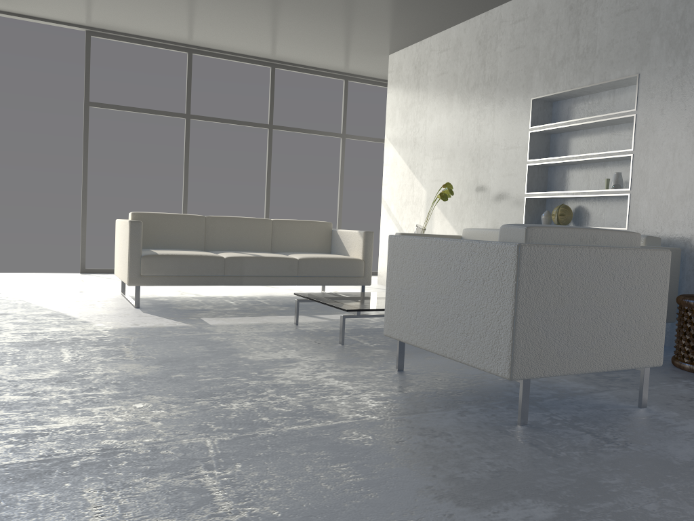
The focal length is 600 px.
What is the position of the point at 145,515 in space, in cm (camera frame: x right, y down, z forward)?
(-42, 53, 125)

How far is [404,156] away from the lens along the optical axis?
6215 millimetres

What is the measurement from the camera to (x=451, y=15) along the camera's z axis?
5.24 metres

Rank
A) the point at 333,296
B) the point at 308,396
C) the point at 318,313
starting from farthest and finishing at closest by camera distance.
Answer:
1. the point at 318,313
2. the point at 333,296
3. the point at 308,396

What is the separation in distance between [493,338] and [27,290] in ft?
13.4

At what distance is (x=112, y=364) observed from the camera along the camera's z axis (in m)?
2.50

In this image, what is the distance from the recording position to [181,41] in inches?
252

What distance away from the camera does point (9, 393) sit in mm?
2037

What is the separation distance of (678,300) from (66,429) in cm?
278

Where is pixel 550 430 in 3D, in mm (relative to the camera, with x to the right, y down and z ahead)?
(653, 545, 1928)

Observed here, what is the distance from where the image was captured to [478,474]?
1548 millimetres

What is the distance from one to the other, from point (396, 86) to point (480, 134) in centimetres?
158

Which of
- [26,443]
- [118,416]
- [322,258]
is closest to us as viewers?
[26,443]

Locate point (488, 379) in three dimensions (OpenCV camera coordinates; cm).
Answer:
(60, 51, 256)

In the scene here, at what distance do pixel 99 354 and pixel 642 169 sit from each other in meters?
3.30

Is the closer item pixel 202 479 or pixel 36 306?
pixel 202 479

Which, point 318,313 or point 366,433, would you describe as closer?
point 366,433

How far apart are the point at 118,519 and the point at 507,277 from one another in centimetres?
129

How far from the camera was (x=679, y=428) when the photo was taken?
2.01 meters

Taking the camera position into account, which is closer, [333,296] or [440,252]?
[440,252]

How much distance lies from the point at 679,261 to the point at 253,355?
2.50 m

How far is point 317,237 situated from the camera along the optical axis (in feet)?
17.3

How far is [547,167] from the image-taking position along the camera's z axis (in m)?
4.74
